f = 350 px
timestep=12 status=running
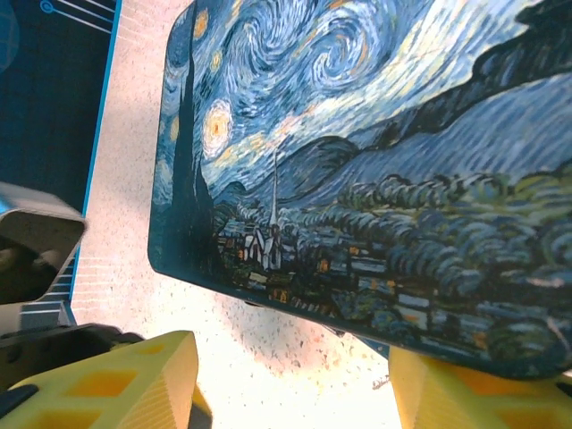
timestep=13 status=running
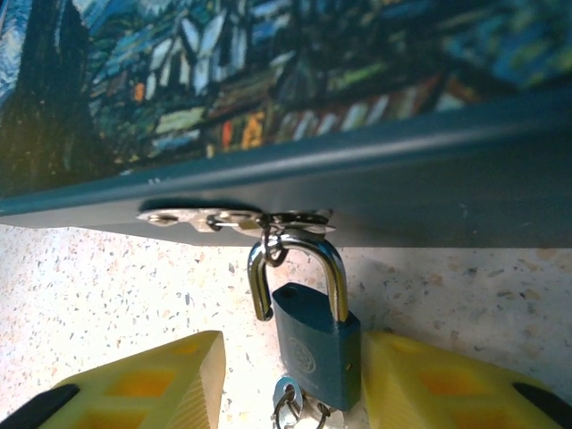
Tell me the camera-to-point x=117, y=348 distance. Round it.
17 cm
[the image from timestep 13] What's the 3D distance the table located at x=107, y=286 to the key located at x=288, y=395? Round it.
12 cm
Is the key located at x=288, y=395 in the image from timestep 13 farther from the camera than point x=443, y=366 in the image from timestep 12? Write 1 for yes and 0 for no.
1
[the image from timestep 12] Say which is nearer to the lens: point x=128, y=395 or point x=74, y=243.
point x=128, y=395
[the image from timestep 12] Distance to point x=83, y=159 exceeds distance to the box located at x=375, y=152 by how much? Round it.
57 cm
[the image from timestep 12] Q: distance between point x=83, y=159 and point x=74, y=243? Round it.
58 cm
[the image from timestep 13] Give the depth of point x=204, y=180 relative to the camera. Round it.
4 cm
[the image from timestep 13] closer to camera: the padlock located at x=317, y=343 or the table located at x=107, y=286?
the padlock
